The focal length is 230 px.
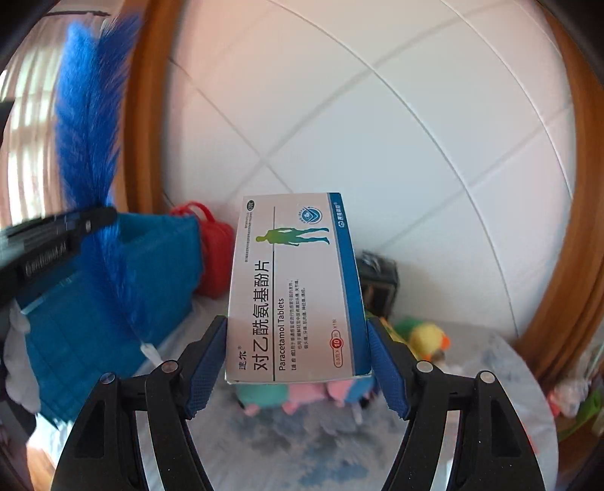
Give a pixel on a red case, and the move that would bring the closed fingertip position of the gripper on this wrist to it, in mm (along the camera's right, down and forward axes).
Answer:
[215,253], offset (-246, -47, 535)

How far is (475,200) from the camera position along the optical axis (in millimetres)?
512

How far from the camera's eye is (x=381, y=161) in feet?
1.867

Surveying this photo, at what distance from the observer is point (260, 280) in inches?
4.78

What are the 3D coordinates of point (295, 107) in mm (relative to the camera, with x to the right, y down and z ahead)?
(-6, -431, 573)

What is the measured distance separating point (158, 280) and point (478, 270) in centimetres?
89.0

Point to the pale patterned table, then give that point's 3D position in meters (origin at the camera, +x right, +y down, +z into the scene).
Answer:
(302, 446), at (0.009, 0.354, 0.329)

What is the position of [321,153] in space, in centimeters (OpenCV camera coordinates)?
(6.6, -29.2, 61.0)

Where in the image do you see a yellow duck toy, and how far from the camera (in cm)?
(429,338), 43.2 cm

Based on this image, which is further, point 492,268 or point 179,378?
point 492,268

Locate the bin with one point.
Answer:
[165,270]

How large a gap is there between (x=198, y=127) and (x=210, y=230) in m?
0.390

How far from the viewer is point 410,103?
18.68 inches

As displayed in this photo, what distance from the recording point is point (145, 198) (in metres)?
0.734

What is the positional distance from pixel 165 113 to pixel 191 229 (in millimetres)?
587

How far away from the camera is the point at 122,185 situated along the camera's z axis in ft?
2.235

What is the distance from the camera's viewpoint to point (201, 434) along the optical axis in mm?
323

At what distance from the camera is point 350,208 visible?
64.8 cm

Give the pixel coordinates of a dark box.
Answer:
(378, 283)

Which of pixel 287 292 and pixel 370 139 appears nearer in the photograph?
pixel 287 292

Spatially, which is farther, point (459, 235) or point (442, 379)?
point (459, 235)

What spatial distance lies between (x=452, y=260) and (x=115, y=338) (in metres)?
0.876
